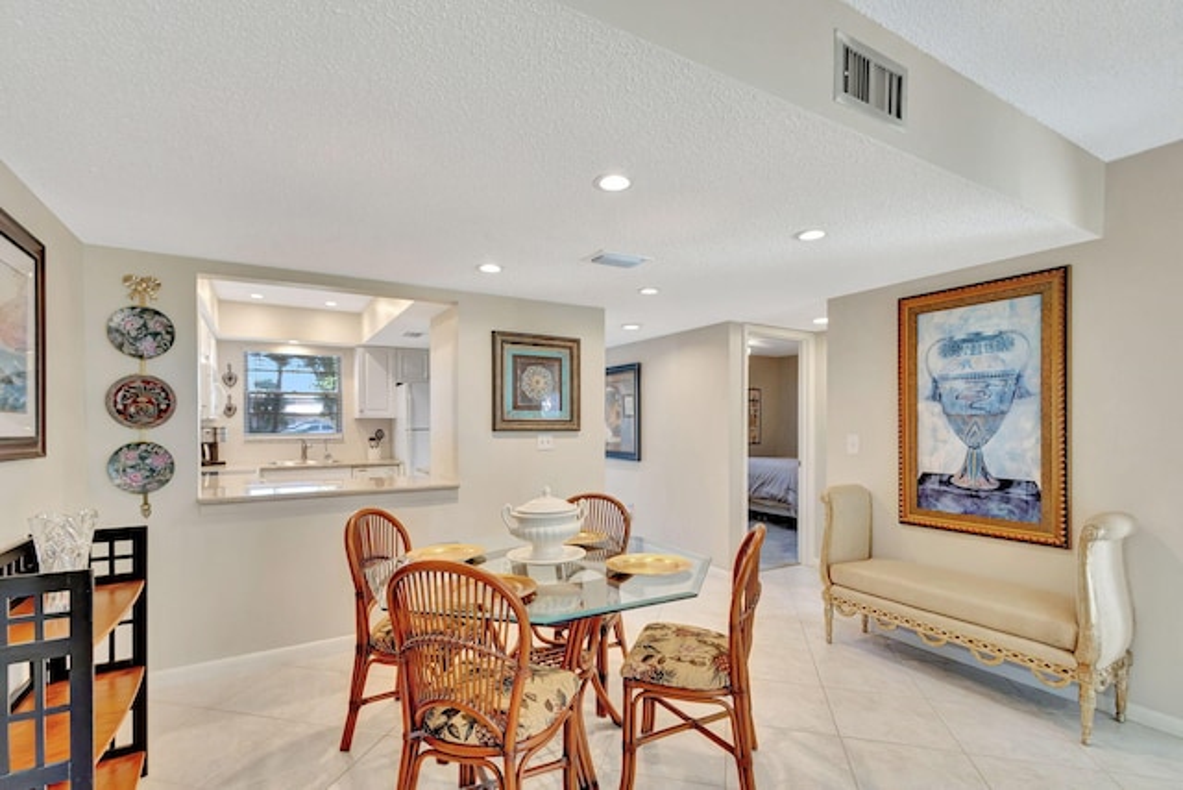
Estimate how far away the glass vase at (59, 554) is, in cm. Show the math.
Opposite edges: (58, 512), (68, 610)
Real size ≈ 28.4 cm
Size in pixels = √((68 - 58)² + (610 - 512)²) = 99 px
Focal length ≈ 580 px
Depth = focal length × real size / size in pixels = 580 × 28.4 / 99 = 166.4 cm
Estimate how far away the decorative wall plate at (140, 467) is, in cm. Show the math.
Opposite edges: (106, 467), (175, 467)
Real size ≈ 33.3 cm
Size in pixels = 175 - 106 = 69 px
Depth = focal length × real size / size in pixels = 580 × 33.3 / 69 = 279.9 cm
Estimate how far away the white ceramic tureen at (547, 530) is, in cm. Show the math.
Opposite edges: (502, 518), (582, 518)
Real size ≈ 30.9 cm
Size in pixels = 582 - 502 = 80 px
Depth = focal length × real size / size in pixels = 580 × 30.9 / 80 = 224.0 cm
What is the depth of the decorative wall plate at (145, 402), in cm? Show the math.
Opposite edges: (104, 402), (176, 402)
Real size ≈ 34.7 cm
Size in pixels = 176 - 104 = 72 px
Depth = focal length × real size / size in pixels = 580 × 34.7 / 72 = 279.5 cm
